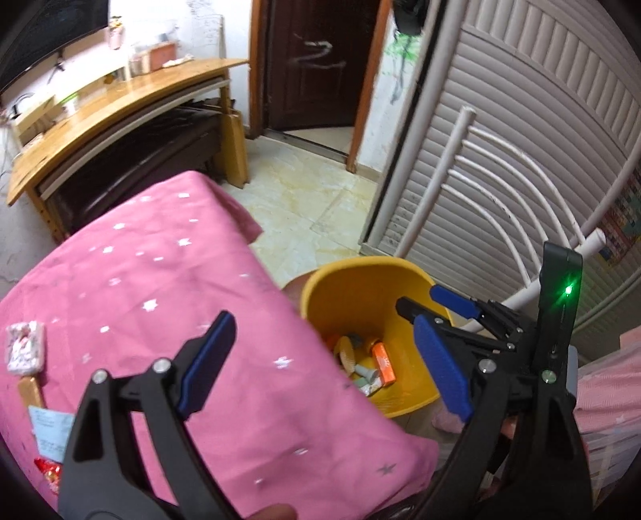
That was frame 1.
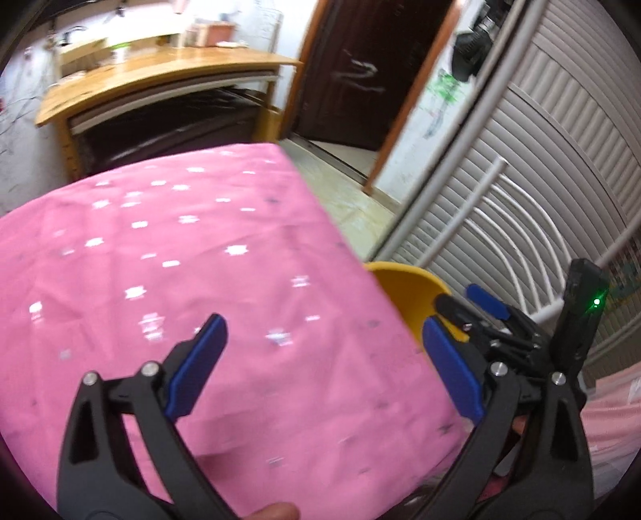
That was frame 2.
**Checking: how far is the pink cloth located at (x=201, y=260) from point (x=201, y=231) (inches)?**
1.2 inches.

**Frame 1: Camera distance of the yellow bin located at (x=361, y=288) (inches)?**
15.9 inches.

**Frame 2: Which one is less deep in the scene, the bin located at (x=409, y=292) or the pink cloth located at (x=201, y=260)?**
The pink cloth.

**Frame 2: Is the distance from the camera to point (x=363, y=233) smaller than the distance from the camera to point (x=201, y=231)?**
No.

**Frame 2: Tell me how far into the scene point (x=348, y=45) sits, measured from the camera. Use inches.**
50.8 inches.

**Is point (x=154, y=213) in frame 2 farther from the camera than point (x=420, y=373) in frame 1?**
No.

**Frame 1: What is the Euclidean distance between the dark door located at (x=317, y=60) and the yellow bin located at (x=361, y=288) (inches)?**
71.0 inches.

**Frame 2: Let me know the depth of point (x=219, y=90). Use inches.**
41.9 inches.

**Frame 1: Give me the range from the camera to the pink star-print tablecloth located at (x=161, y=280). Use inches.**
7.2 inches.

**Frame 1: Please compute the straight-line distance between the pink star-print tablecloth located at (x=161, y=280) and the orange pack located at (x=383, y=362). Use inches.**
17.2 inches.

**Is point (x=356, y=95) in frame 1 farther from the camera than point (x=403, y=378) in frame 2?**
Yes.

